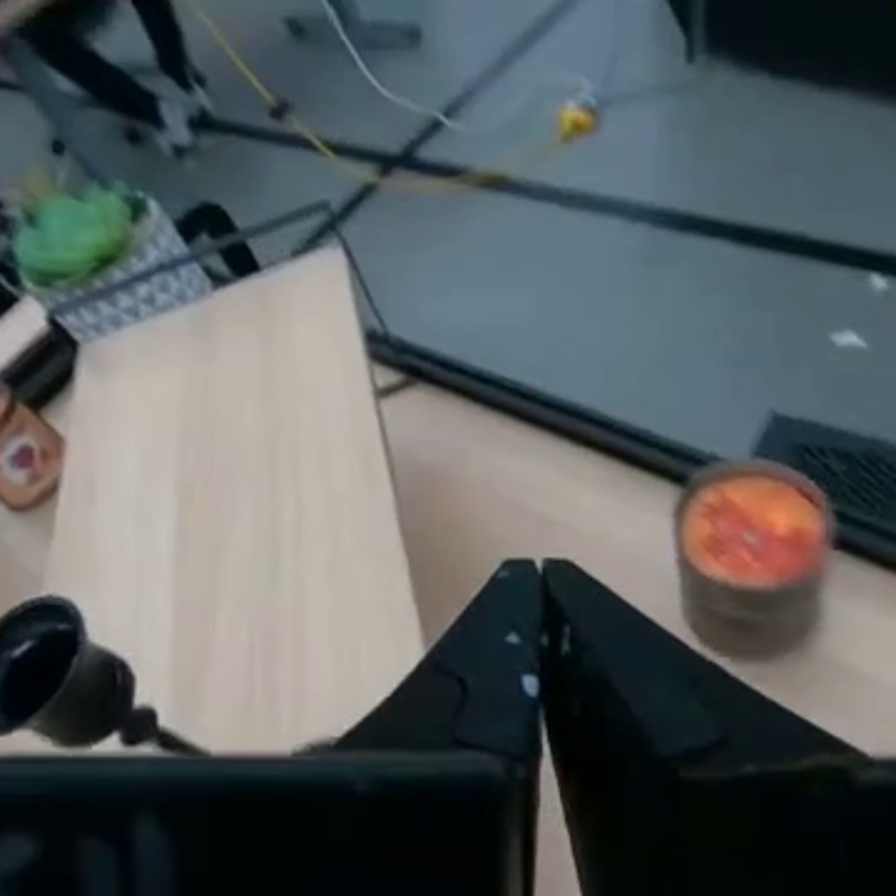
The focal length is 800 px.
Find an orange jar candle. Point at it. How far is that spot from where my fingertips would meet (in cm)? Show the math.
Where the fingertips would meet: at (532, 589), depth ≈ 10.9 cm
Orange jar candle: at (752, 508), depth ≈ 42.1 cm
Forward = object depth − fingertip depth = 42.1 − 10.9 = 31.2 cm
Right of the fingertips ≈ 14.6 cm
Down from the fingertips ≈ 1.1 cm
Straight-line distance = √(forward² + right² + down²) = √(31.2² + 14.6² + 1.1²) = 34.5 cm
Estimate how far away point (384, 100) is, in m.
2.797
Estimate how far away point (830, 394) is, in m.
1.567
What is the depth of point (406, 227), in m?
2.309
